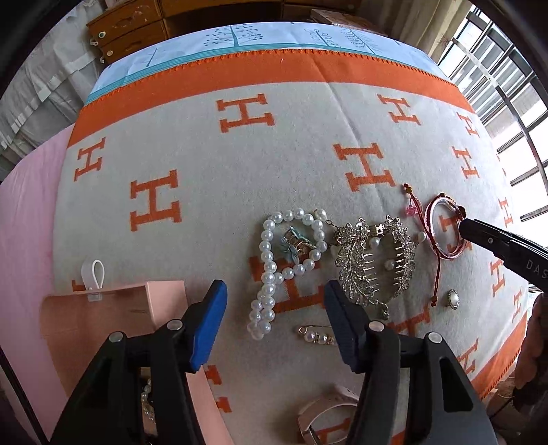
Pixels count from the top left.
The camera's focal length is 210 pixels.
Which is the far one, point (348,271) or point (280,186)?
Point (280,186), by depth.
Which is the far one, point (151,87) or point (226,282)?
Point (151,87), by depth.
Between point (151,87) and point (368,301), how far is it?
Just about 11.9 in.
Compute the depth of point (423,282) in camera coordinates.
Roughly 5.4 in.
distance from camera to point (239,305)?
Around 5.2 in.
